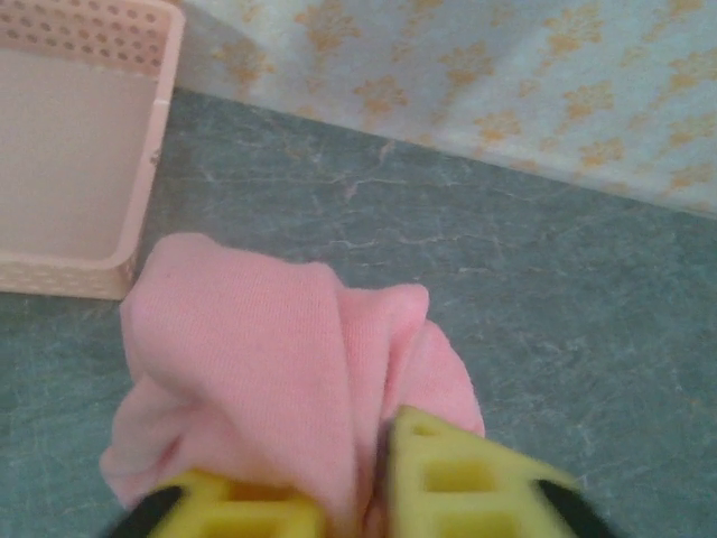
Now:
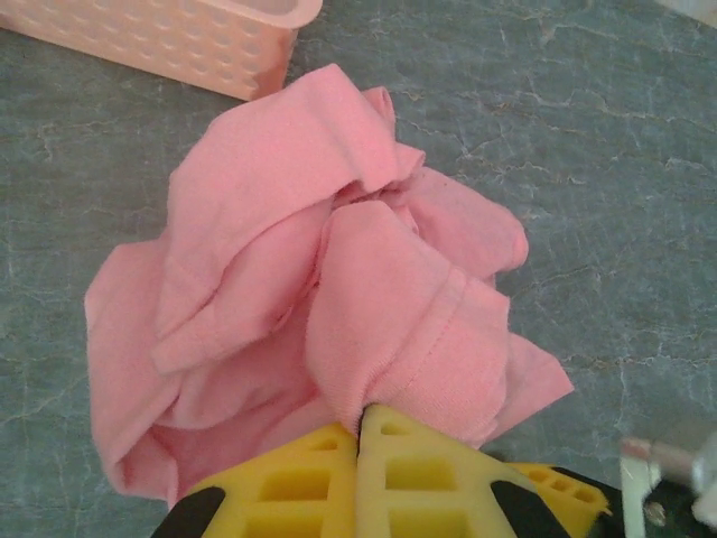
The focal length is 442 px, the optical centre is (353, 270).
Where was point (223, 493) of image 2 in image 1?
on the gripper
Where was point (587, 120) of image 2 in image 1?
[390, 252]
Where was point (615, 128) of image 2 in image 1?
[414, 254]
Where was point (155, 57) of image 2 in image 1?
[16, 285]
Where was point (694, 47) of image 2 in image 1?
[466, 179]
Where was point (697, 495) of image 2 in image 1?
out of view
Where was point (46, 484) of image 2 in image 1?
out of view
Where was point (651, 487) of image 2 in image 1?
out of view
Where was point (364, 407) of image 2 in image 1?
moved
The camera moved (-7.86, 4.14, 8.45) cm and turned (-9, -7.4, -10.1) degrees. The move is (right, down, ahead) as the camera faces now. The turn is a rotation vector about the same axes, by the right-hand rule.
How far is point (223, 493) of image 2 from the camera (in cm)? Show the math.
Same point in image 1: it moves with the camera, so can't triangulate
Estimated depth ~ 6.2 cm
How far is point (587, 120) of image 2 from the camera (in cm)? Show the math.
Same point in image 1: (390, 252)
Lens distortion: small
With the camera's turn undone = (390, 252) rotated by (9, 7.4, 10.1) degrees = (458, 193)
Disparity in x = 458 - 587 = -129 px
Pixels from centre = 458 - 353 = 105 px
Depth = (focal length * move right - pixels from centre * move ahead) / disparity = (442 * (-7.86) - 105 * 8.45) / (-129) = (-3474.12 - 887.25) / (-129) = -4361.37 / (-129) = 33.8 cm
